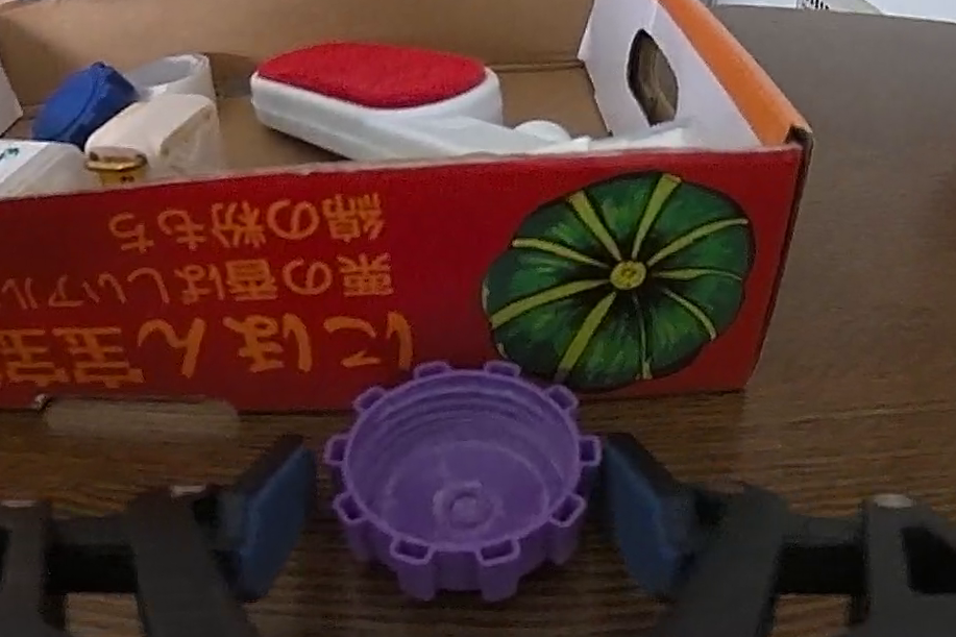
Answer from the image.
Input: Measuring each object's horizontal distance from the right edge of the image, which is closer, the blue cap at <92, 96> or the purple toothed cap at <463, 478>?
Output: The purple toothed cap.
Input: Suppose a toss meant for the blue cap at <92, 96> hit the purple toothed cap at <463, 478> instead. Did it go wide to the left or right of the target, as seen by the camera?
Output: Right.
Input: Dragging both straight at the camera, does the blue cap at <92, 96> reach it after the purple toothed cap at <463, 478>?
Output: Yes.
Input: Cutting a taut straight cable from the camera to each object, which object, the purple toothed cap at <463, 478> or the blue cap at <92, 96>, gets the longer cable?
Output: The blue cap.
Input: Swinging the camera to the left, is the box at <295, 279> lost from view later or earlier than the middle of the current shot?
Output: Later.
